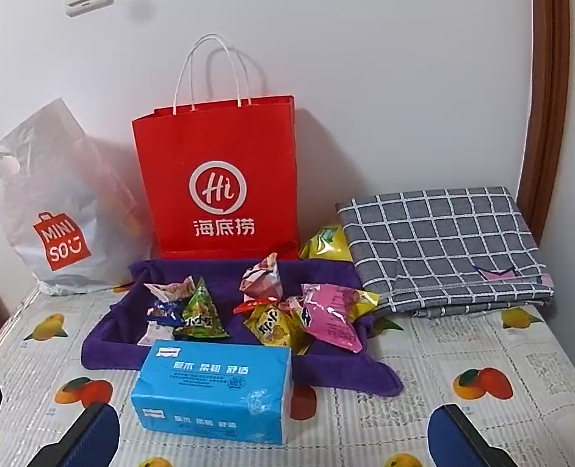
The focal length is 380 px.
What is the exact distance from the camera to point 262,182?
53.4 cm

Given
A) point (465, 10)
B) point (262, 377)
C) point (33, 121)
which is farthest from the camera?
point (465, 10)

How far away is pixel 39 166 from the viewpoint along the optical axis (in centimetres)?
44.5

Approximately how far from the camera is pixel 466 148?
630mm

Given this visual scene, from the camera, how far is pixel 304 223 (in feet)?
2.269

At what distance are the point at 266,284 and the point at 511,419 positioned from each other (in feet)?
1.146

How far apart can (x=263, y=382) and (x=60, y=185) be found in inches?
15.78

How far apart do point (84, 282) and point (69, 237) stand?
8.9 centimetres

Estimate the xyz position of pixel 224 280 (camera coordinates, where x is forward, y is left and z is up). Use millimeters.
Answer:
(578, 97, -72)

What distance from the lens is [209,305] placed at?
1.544ft

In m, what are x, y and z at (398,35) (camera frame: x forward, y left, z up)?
(0.544, -0.181, 0.334)

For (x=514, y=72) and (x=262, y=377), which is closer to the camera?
(x=262, y=377)

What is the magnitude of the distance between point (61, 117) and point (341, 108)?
43.8 cm

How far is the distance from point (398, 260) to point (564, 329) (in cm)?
38.2

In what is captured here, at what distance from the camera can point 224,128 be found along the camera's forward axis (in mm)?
499

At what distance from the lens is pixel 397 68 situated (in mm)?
571

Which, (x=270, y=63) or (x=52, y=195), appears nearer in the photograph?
(x=52, y=195)

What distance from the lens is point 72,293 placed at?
57.8 centimetres

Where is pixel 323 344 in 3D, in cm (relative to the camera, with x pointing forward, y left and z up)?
(43.2, -4.3, -13.1)

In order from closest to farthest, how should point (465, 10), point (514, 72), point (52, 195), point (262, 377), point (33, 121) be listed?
point (262, 377) < point (33, 121) < point (52, 195) < point (465, 10) < point (514, 72)

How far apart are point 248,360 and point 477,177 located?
1.816 feet

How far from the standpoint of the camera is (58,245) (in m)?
0.532

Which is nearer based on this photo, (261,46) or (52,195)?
(52,195)
